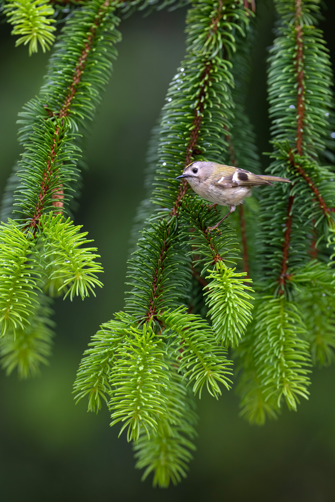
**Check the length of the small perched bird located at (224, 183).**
around 3.5 inches

